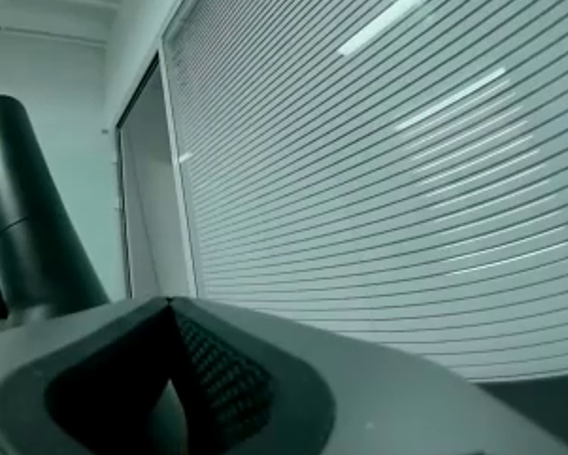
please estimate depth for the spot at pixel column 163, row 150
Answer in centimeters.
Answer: 179.0
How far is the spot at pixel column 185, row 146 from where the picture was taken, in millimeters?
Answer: 980
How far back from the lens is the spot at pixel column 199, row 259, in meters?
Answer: 0.968
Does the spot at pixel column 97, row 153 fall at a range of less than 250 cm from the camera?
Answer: yes
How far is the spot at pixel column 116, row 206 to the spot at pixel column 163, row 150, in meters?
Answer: 0.522
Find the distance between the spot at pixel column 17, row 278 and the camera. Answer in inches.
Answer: 3.3
